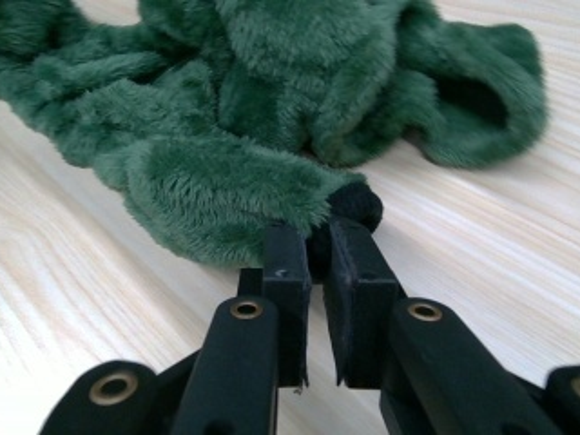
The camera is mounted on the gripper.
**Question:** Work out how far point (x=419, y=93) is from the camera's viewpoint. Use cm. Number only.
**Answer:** 17

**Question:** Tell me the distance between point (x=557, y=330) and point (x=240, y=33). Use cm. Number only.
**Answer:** 16

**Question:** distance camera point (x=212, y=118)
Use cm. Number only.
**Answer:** 16

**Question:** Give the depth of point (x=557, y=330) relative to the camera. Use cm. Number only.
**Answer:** 14

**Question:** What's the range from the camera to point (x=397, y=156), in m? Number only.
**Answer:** 0.18

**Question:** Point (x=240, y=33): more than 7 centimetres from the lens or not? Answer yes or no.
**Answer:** yes

